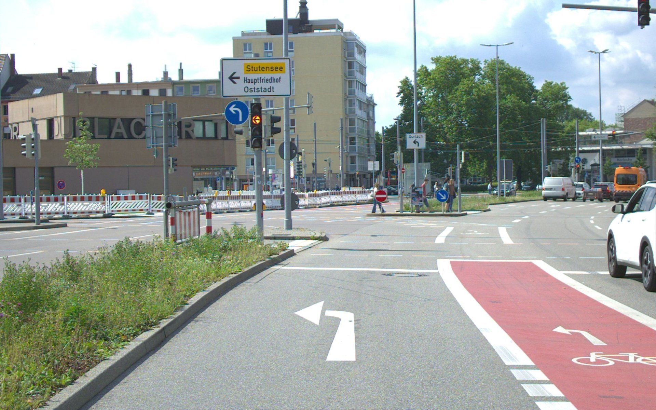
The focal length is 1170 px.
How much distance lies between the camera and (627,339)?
38.1ft

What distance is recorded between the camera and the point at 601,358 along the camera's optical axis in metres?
10.3

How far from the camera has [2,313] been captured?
10.4m

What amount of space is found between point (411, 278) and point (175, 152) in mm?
46296

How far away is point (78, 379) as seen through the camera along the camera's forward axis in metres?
8.16

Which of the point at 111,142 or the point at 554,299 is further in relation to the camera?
the point at 111,142

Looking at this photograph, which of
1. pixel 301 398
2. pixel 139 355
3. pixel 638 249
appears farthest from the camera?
pixel 638 249

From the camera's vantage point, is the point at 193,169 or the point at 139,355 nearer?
the point at 139,355

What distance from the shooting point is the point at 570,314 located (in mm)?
13848

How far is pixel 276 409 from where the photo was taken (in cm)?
781

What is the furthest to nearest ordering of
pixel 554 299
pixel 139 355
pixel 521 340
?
pixel 554 299 → pixel 521 340 → pixel 139 355

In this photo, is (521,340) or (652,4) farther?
(652,4)

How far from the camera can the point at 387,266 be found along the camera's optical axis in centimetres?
2159

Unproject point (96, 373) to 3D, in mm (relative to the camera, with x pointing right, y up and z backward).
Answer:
(-1708, -1281, -8728)

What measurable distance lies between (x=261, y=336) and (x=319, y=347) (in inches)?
39.1

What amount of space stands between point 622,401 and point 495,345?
2.84 m

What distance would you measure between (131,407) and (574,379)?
138 inches

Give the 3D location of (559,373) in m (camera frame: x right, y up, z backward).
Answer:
(1.90, -1.39, -9.51)

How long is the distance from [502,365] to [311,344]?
1.95 m

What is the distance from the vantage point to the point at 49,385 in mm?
7988

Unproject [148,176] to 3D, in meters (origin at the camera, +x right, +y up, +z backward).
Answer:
(-11.76, 1.63, -77.45)

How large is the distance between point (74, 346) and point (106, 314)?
4.60ft

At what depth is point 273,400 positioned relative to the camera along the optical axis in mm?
8237
